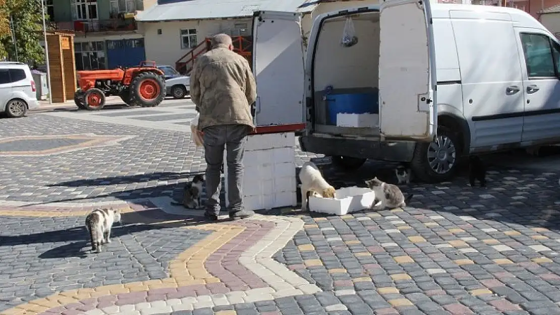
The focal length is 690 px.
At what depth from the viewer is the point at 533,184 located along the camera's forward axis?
8.65 metres

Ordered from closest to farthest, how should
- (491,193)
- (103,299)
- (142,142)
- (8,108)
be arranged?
1. (103,299)
2. (491,193)
3. (142,142)
4. (8,108)

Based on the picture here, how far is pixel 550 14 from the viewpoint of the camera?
158 feet

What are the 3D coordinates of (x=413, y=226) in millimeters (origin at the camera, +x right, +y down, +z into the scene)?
(1299, 673, 6766)

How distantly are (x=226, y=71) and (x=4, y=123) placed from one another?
1659 cm

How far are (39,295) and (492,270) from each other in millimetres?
3420

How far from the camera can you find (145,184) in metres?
9.84

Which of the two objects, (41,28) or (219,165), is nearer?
(219,165)

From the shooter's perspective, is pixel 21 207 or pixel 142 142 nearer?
pixel 21 207

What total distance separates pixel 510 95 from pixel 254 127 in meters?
3.97

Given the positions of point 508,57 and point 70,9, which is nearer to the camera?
point 508,57

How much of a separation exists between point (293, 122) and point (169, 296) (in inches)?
168

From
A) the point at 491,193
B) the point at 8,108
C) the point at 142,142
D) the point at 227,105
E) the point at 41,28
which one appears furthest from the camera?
the point at 41,28

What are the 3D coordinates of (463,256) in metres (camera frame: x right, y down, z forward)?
(1.51, 0.82, 5.71)

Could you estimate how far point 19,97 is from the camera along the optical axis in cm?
2366

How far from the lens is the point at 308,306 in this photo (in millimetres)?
4684

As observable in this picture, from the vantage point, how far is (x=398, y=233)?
651cm

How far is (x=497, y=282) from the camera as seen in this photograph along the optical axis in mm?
5023

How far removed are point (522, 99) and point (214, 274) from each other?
5.79 metres

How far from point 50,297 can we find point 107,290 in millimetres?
411

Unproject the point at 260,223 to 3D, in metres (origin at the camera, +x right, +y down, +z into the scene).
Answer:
(-0.20, 0.67, 7.12)

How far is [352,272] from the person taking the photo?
538cm

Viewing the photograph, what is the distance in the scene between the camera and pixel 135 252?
244 inches
